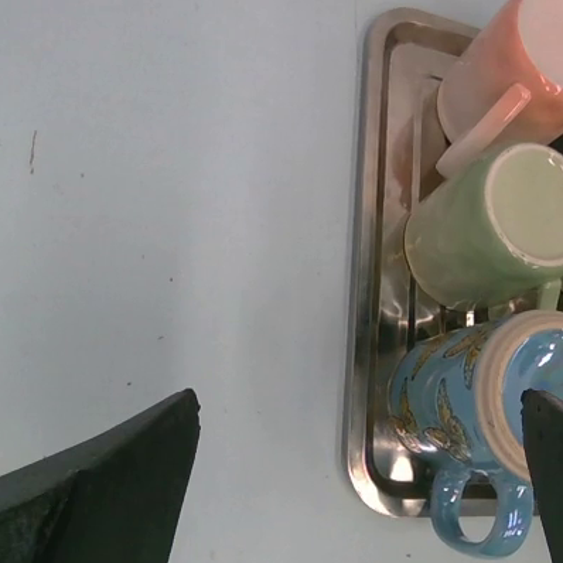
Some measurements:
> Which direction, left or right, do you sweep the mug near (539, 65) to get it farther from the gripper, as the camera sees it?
right
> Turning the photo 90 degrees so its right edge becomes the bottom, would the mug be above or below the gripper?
below
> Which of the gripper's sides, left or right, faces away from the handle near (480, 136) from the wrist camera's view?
left
